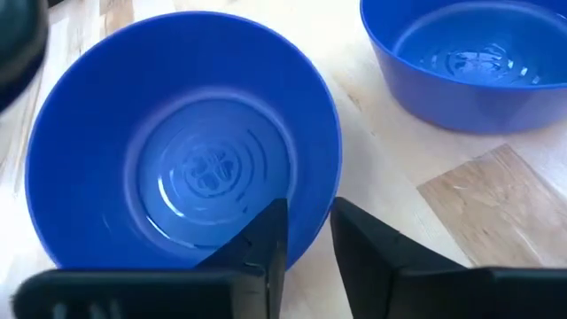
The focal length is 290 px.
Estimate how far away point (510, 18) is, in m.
0.162
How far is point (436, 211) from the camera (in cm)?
13.1
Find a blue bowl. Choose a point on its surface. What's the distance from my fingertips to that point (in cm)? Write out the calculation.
Where the fingertips would meet: pixel (312, 212), depth: about 11.0 cm
Blue bowl: pixel (186, 133), depth: about 15.1 cm
Ahead = object depth - fingertip depth = 15.1 - 11.0 = 4.1 cm
Right of the fingertips: about -6.2 cm
Down from the fingertips: about -3.4 cm
Straight-line distance = sqrt(ahead^2 + right^2 + down^2) = sqrt(4.1^2 + (-6.2)^2 + (-3.4)^2) = 8.2 cm
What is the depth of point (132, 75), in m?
0.132
